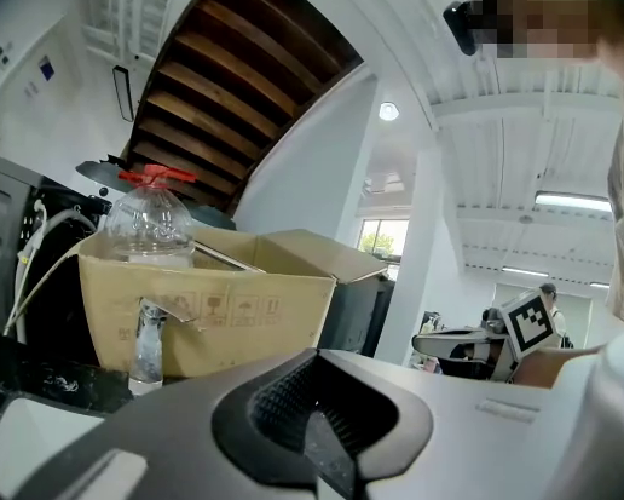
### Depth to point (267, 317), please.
~36.8 centimeters.

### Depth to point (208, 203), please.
~199.9 centimeters.

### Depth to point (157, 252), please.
~35.0 centimeters.

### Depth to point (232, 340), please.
~33.2 centimeters.

